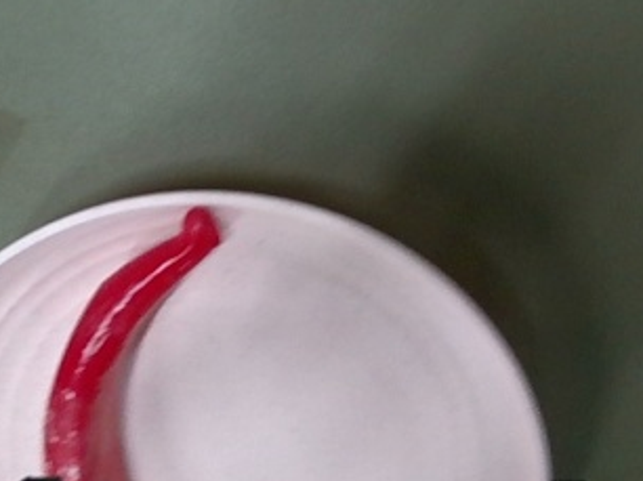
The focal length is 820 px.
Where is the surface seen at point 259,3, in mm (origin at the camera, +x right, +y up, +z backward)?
(-17, 67, -226)

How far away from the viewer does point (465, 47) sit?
8.97 inches

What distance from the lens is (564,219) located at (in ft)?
0.797

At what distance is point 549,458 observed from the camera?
268mm

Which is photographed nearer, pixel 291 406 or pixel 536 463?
pixel 536 463

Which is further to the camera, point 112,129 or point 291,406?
point 291,406

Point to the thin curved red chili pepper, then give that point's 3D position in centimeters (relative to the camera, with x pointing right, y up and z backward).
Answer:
(116, 435), at (-6.4, -6.1, -26.1)

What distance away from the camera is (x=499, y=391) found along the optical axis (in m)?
0.238

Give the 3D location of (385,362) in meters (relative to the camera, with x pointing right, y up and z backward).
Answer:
(0.020, -0.037, -0.254)

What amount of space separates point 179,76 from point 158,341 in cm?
8.1

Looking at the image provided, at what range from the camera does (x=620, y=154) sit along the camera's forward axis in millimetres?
236

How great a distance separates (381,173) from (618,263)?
0.258ft

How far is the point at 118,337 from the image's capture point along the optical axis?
236 mm

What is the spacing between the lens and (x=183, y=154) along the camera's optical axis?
24.1cm

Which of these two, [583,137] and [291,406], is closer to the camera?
[583,137]

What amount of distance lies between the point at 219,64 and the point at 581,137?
107 millimetres

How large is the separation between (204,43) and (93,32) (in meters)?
0.032

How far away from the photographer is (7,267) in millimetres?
228
